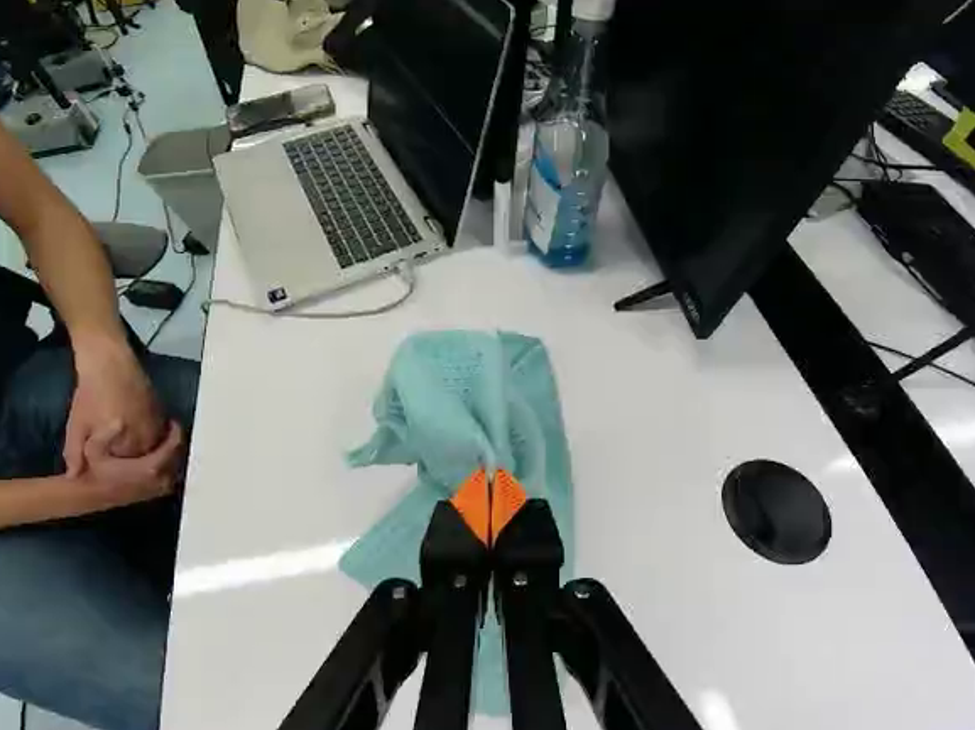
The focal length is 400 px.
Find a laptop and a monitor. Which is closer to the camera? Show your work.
Laptop: pixel (338, 190), depth ≈ 52.1 cm
Monitor: pixel (742, 134), depth ≈ 28.8 cm
Compare the depths: 28.8 < 52.1
Closer to the camera: monitor
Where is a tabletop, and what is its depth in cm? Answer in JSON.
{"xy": [305, 658], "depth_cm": 29.8}
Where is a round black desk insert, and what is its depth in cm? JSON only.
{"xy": [776, 512], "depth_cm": 34.5}
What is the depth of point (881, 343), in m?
0.418
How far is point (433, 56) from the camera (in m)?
0.424
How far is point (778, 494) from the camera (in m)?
0.353
